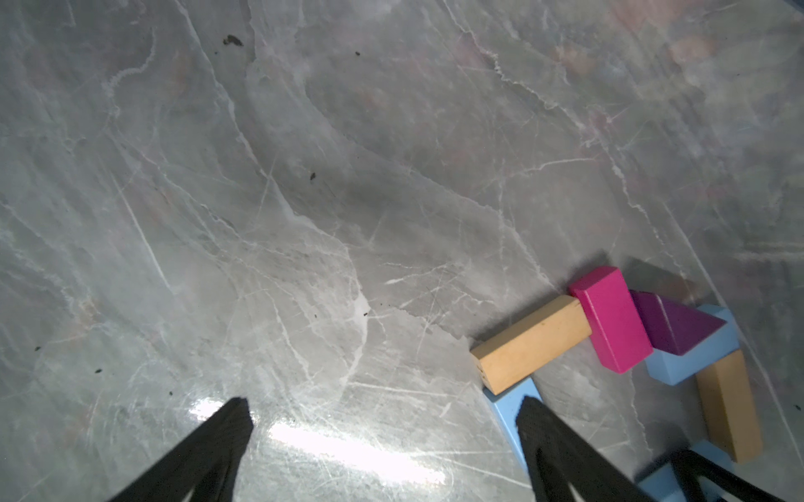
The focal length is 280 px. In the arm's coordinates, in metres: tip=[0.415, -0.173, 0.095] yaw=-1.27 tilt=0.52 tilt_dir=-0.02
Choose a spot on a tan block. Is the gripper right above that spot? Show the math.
Tan block: pixel (529, 344)
Where the gripper would land: (369, 342)
Offset right in the image ≈ 0.098 m
Offset up in the image ≈ -0.002 m
Image right, in the arm's axes = (cos(yaw), sin(yaw)) = (cos(-1.27), sin(-1.27)) = (0.296, -0.955)
Image up, in the arm's axes = (-sin(yaw), cos(yaw)) = (0.955, 0.296)
Move = offset right * image right + offset up * image up = 0.098 * (0.296, -0.955) + (-0.002) * (0.955, 0.296) = (0.027, -0.094) m
Goal = tip + move = (0.415, -0.173) + (0.027, -0.094) = (0.442, -0.267) m
Length of the move = sqrt(0.027^2 + (-0.094)^2) = 0.098 m
Lined up (within 0.02 m)? 0.098 >= 0.02, so no
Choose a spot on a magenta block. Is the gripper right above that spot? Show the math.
Magenta block: pixel (621, 342)
Where the gripper would land: (369, 342)
Offset right in the image ≈ 0.163 m
Offset up in the image ≈ -0.004 m
Image right, in the arm's axes = (cos(yaw), sin(yaw)) = (cos(-1.27), sin(-1.27)) = (0.296, -0.955)
Image up, in the arm's axes = (-sin(yaw), cos(yaw)) = (0.955, 0.296)
Move = offset right * image right + offset up * image up = 0.163 * (0.296, -0.955) + (-0.004) * (0.955, 0.296) = (0.044, -0.157) m
Goal = tip + move = (0.415, -0.173) + (0.044, -0.157) = (0.459, -0.330) m
Length of the move = sqrt(0.044^2 + (-0.157)^2) = 0.163 m
Lined up (within 0.02 m)? 0.163 >= 0.02, so no
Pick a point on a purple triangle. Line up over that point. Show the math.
Purple triangle: pixel (679, 326)
Where the gripper would land: (369, 342)
Offset right in the image ≈ 0.189 m
Offset up in the image ≈ 0.007 m
Image right, in the arm's axes = (cos(yaw), sin(yaw)) = (cos(-1.27), sin(-1.27)) = (0.296, -0.955)
Image up, in the arm's axes = (-sin(yaw), cos(yaw)) = (0.955, 0.296)
Move = offset right * image right + offset up * image up = 0.189 * (0.296, -0.955) + 0.007 * (0.955, 0.296) = (0.063, -0.178) m
Goal = tip + move = (0.415, -0.173) + (0.063, -0.178) = (0.478, -0.351) m
Length of the move = sqrt(0.063^2 + (-0.178)^2) = 0.189 m
Lined up already (within 0.02 m)? 0.189 >= 0.02, so no
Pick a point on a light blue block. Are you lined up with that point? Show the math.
Light blue block: pixel (671, 368)
Where the gripper would land: (369, 342)
Offset right in the image ≈ 0.203 m
Offset up in the image ≈ -0.023 m
Image right, in the arm's axes = (cos(yaw), sin(yaw)) = (cos(-1.27), sin(-1.27)) = (0.296, -0.955)
Image up, in the arm's axes = (-sin(yaw), cos(yaw)) = (0.955, 0.296)
Move = offset right * image right + offset up * image up = 0.203 * (0.296, -0.955) + (-0.023) * (0.955, 0.296) = (0.038, -0.201) m
Goal = tip + move = (0.415, -0.173) + (0.038, -0.201) = (0.453, -0.374) m
Length of the move = sqrt(0.038^2 + (-0.201)^2) = 0.205 m
Lined up (within 0.02 m)? 0.205 >= 0.02, so no
